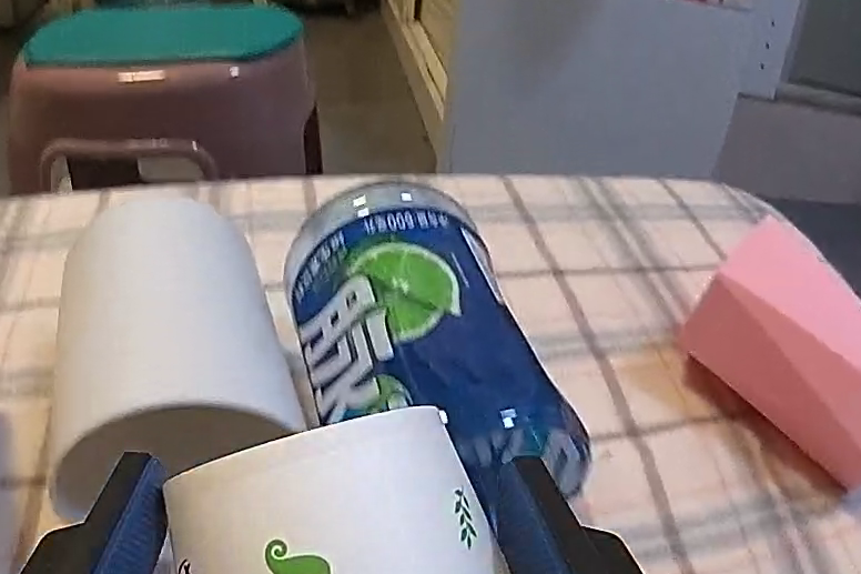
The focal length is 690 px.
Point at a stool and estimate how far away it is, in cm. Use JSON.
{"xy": [210, 87], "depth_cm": 62.0}
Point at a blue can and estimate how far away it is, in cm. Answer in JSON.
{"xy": [401, 318], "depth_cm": 17.8}
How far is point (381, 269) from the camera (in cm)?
19.3
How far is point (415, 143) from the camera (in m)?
1.505
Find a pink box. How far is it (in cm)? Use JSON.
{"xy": [777, 322], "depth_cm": 19.9}
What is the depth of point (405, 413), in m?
0.106
